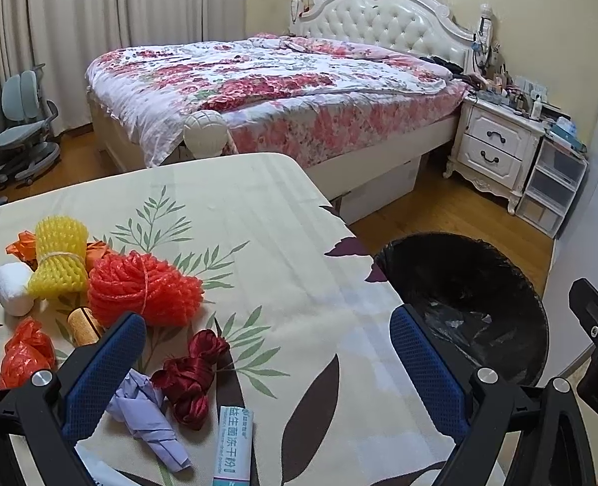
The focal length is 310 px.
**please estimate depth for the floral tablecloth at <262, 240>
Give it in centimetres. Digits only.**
28.9

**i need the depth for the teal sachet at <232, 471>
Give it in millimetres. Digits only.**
129

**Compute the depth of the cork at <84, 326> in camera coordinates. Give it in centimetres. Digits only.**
16.8

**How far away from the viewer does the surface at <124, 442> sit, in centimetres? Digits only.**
13.5

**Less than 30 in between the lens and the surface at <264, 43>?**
nope

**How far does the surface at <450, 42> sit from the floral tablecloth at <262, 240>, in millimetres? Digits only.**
2209

